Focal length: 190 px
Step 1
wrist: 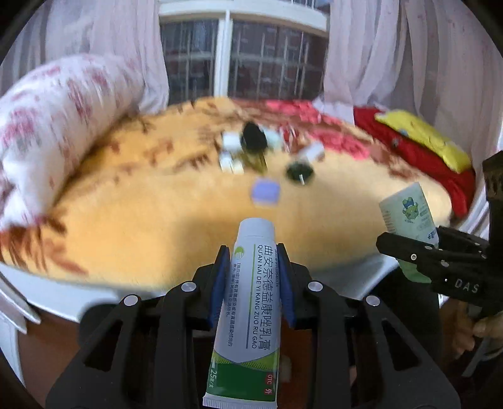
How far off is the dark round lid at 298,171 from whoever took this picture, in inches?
10.3 inches
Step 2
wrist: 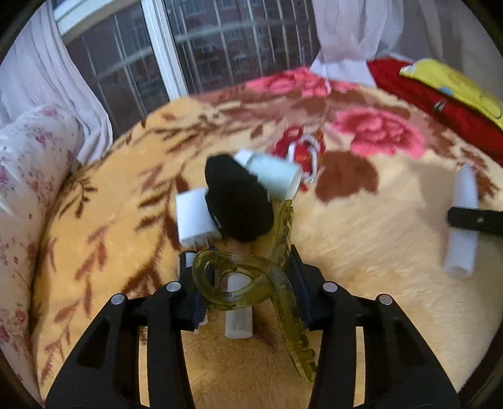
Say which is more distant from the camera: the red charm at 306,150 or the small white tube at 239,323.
The red charm
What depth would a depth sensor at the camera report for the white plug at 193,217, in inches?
7.0 inches
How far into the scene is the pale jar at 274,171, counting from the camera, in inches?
7.2 inches
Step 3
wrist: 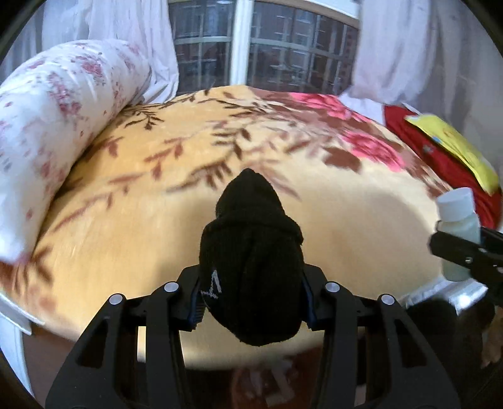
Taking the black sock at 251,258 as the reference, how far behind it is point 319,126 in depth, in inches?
15.6 inches
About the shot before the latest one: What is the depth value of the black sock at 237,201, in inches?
6.1 inches
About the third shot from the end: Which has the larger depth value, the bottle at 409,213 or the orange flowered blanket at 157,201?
The orange flowered blanket
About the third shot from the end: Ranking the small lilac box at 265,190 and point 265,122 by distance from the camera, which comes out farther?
Point 265,122
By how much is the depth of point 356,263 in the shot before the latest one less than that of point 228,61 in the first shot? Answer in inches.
17.9 inches
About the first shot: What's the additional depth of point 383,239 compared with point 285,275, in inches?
1.6 inches
